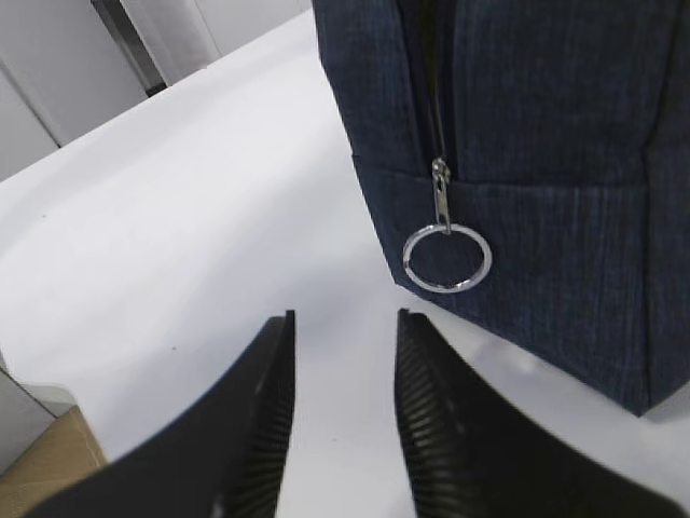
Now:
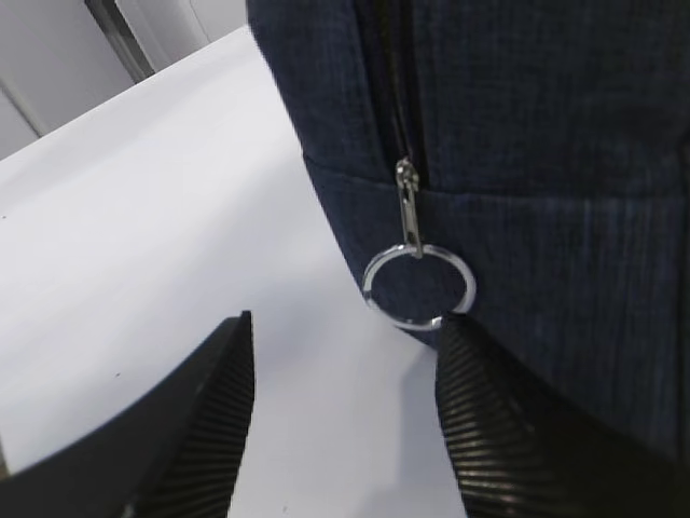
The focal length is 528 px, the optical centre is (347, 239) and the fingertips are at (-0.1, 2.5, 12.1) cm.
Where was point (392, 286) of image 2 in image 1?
[426, 257]
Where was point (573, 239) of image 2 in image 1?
[565, 218]
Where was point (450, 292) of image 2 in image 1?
[470, 262]
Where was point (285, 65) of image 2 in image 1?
[346, 88]
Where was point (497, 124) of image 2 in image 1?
[511, 133]
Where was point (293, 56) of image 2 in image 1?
[354, 82]
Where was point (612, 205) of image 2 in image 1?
[594, 192]
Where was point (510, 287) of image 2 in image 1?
[518, 256]
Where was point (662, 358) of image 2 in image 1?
[632, 305]
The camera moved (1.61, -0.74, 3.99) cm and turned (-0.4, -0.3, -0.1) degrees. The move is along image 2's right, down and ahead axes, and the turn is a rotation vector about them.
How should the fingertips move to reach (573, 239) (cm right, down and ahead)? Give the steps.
In image 1: (565, 218)
Lens distortion: small
Without the rotation = (565, 218) rotated by (0.4, 0.3, 0.1) degrees = (568, 215)
Disparity in y = 215 - 239 = -24 px
Pixels from centre = 215 - 239 = -24 px
Depth = (focal length × move down - pixels from centre × move ahead) / disparity = (528 × (-0.74) - (-24) × 3.99) / (-24) = (-390.72 - (-95.76)) / (-24) = -294.96 / (-24) = 12.3 cm
Right of the camera = (x - centre x) × depth / focal length = (573 - 347) × 12.3 / 528 = 5.3 cm
Down from the camera = (y - centre y) × depth / focal length = (239 - 239) × 12.3 / 528 = 0.0 cm
Offset = (right, down, depth) - fingertips = (5.3, 0.0, 12.3) - (-0.1, 2.5, 12.1) = (5.4, -2.5, 0.2) cm
Between the fingers? no
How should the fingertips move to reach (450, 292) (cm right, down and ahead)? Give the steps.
In image 1: (470, 262)
Lens distortion: small
Without the rotation = (470, 262) rotated by (0.4, 0.3, 0.1) degrees = (473, 259)
Disparity in y = 259 - 292 = -33 px
Pixels from centre = 259 - 239 = 20 px
Depth = (focal length × move down - pixels from centre × move ahead) / disparity = (528 × (-0.74) - 20 × 3.99) / (-33) = (-390.72 - 79.8) / (-33) = -470.52 / (-33) = 14.3 cm
Right of the camera = (x - centre x) × depth / focal length = (450 - 347) × 14.3 / 528 = 2.8 cm
Down from the camera = (y - centre y) × depth / focal length = (292 - 239) × 14.3 / 528 = 1.4 cm
Offset = (right, down, depth) - fingertips = (2.8, 1.4, 14.3) - (-0.1, 2.5, 12.1) = (2.9, -1.1, 2.2) cm
Between the fingers? no
